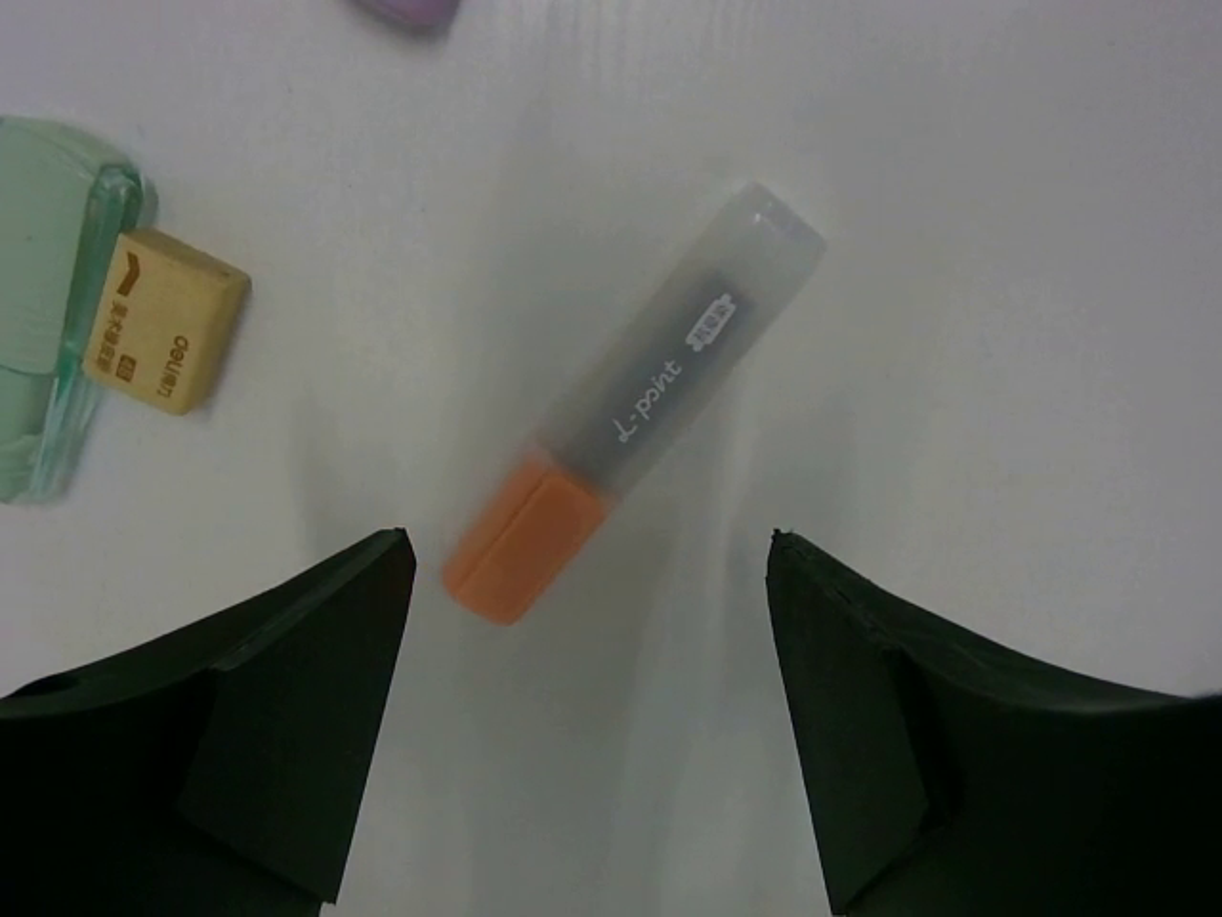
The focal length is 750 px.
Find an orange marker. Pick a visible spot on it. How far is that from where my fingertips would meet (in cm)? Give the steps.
Where the fingertips would meet: at (584, 552), depth ≈ 14.9 cm
Orange marker: at (753, 258), depth ≈ 16.1 cm
Forward = object depth - fingertip depth = 16.1 - 14.9 = 1.2 cm
Right of the fingertips ≈ 3.6 cm
Down from the fingertips ≈ -6.2 cm
Distance = √(forward² + right² + down²) = √(1.2² + 3.6² + (-6.2)²) = 7.3 cm
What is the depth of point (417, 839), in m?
0.230
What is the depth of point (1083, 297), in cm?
16.8
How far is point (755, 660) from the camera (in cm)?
20.6
